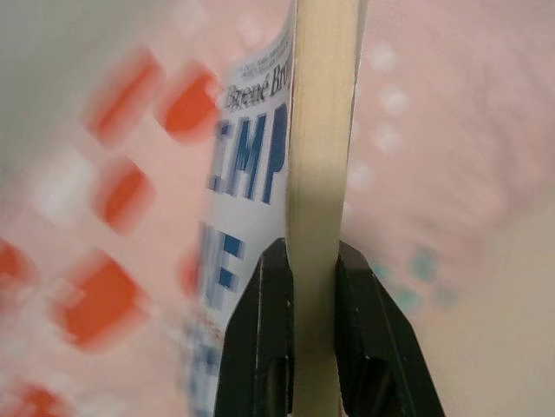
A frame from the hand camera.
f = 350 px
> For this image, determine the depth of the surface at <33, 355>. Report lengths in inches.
Maybe 8.2 in.
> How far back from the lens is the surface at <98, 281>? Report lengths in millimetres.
I'd estimate 210 mm.
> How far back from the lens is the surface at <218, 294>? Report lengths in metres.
I'd say 0.153 m.
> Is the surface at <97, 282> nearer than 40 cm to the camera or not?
yes
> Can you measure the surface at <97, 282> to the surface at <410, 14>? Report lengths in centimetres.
About 24.0 cm, straight-line.
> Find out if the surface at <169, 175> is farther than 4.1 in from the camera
yes
